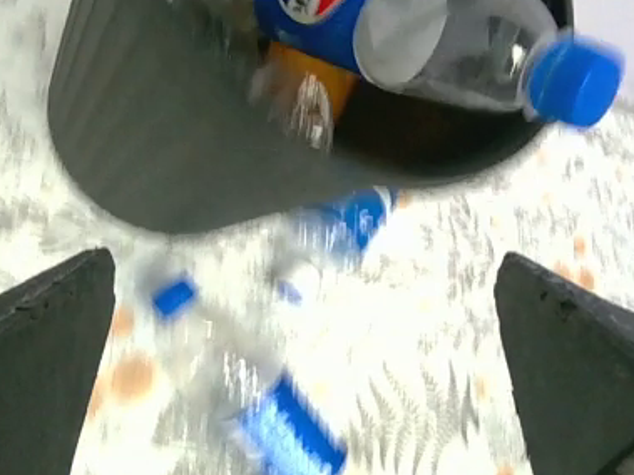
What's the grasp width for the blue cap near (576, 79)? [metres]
0.030 m
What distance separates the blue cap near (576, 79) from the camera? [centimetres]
21.9 cm
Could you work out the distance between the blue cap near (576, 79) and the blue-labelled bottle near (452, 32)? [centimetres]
4.7 cm
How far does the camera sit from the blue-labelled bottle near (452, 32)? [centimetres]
23.8 cm
